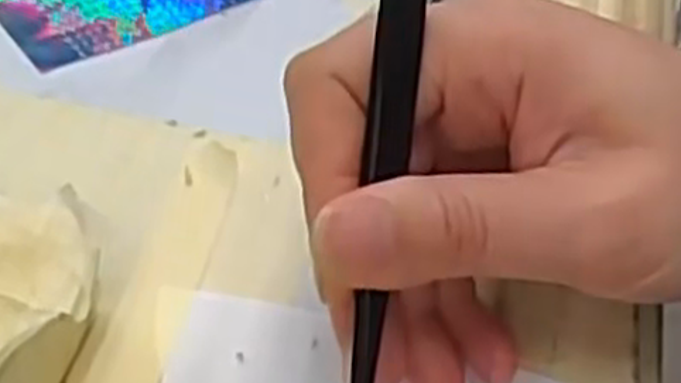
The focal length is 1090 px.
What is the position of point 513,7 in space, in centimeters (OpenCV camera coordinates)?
(3.5, -3.7, 21.9)

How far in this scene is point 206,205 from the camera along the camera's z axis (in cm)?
27.0

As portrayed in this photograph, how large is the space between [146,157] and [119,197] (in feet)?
0.049

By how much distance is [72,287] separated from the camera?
20.8cm

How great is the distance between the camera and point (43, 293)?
8.24 inches

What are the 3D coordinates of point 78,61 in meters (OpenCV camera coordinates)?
(-0.072, -0.036, 0.303)

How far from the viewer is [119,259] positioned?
257 millimetres

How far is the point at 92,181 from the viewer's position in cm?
27.4

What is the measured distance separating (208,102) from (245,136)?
0.016 metres

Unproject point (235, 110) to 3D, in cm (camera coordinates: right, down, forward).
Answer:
(-2.8, -2.2, 29.4)

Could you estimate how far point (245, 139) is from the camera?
0.942 ft

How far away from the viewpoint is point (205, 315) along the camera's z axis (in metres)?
0.248

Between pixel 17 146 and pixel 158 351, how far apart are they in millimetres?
75

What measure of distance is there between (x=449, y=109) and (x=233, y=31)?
116mm

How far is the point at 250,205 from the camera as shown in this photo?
0.273m

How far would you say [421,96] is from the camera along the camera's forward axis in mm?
216

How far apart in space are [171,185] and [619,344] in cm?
11.5

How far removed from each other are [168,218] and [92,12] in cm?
8.5
